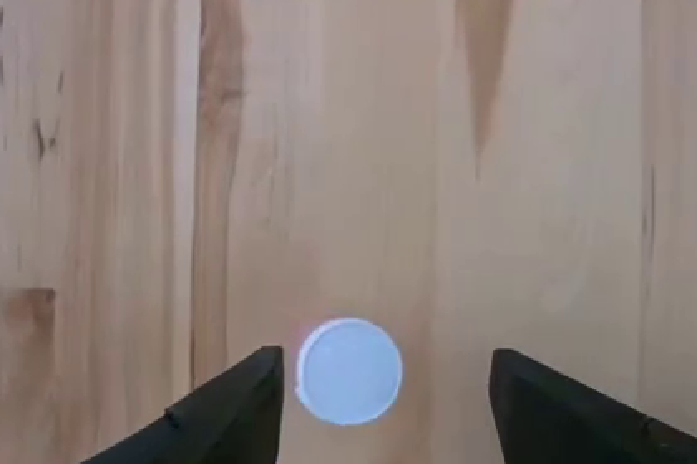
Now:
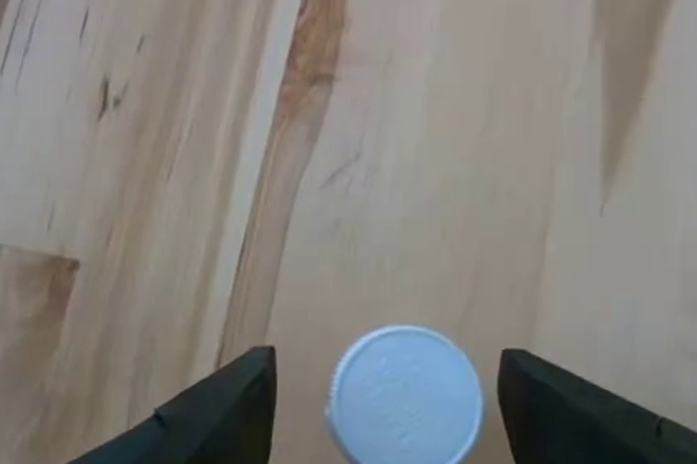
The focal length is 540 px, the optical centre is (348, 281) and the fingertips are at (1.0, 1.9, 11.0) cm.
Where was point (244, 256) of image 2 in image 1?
[195, 262]
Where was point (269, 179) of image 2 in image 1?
[204, 192]
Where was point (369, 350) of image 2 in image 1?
[320, 342]
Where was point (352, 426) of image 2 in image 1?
[316, 399]
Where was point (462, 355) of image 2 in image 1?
[384, 333]
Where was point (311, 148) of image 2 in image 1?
[234, 159]
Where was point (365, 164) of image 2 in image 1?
[283, 168]
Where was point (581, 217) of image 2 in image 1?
[461, 191]
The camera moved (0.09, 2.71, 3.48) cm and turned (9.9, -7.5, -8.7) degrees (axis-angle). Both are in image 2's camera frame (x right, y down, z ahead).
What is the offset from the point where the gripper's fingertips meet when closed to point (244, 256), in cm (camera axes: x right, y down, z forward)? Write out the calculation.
In image 1: (195, 262)
Lens distortion: small
With the camera's turn undone = (195, 262) rotated by (-9.9, 7.5, 8.7) degrees = (266, 338)
Parallax in y = 338 - 256 = 82 px
Pixels from centre = 338 - 281 = 57 px
Depth = (focal length × move down - pixels from centre × move ahead) / parallax = (540 × 2.71 - 57 × 3.48) / 82 = (1463.4 - 198.36) / 82 = 1265.04 / 82 = 15.4 cm
Right of the camera = (x - centre x) × depth / focal length = (244 - 348) × 15.4 / 540 = -3.0 cm
Down from the camera = (y - centre y) × depth / focal length = (256 - 281) × 15.4 / 540 = -0.7 cm
Offset = (right, down, depth) - fingertips = (-3.0, -0.7, 15.4) - (1.0, 1.9, 11.0) = (-4.0, -2.6, 4.4) cm
Would closing now pinch that exact spot? no
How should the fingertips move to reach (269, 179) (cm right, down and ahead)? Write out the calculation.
In image 1: (204, 192)
Lens distortion: small
With the camera's turn undone = (204, 192) rotated by (-9.9, 7.5, 8.7) degrees = (287, 272)
Parallax in y = 272 - 179 = 93 px
Pixels from centre = 272 - 281 = -9 px
Depth = (focal length × move down - pixels from centre × move ahead) / parallax = (540 × 2.71 - (-9) × 3.48) / 93 = (1463.4 - (-31.32)) / 93 = 1494.72 / 93 = 16.1 cm
Right of the camera = (x - centre x) × depth / focal length = (269 - 348) × 16.1 / 540 = -2.4 cm
Down from the camera = (y - centre y) × depth / focal length = (179 - 281) × 16.1 / 540 = -3.0 cm
Offset = (right, down, depth) - fingertips = (-2.4, -3.0, 16.1) - (1.0, 1.9, 11.0) = (-3.4, -4.9, 5.1) cm
Would closing now pinch that exact spot? no
